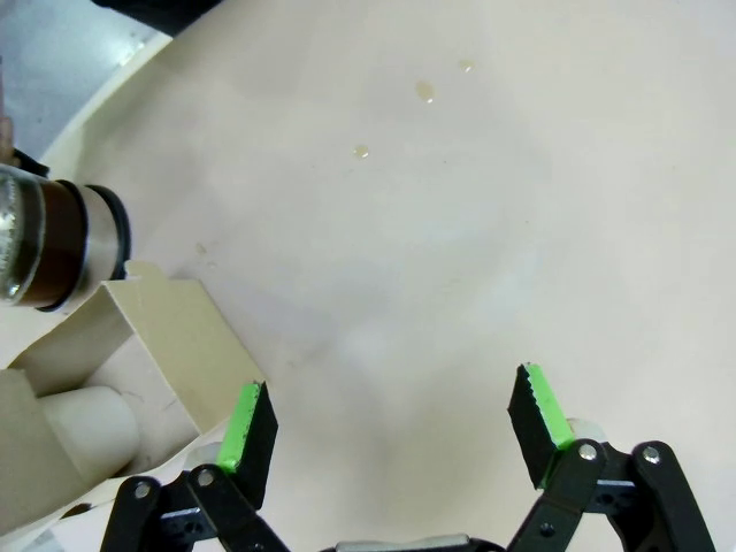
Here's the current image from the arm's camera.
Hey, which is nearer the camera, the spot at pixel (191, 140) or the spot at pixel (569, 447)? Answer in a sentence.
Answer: Of the spot at pixel (191, 140) and the spot at pixel (569, 447), the shallower in depth is the spot at pixel (569, 447).
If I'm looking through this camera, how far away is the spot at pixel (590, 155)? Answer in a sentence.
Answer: The camera is separated from the spot at pixel (590, 155) by 25.9 cm.
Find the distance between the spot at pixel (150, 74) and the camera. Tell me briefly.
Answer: The spot at pixel (150, 74) sits 28.5 cm from the camera.
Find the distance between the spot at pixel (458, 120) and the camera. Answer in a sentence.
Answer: Seen from the camera, the spot at pixel (458, 120) lies at a depth of 26.6 cm.
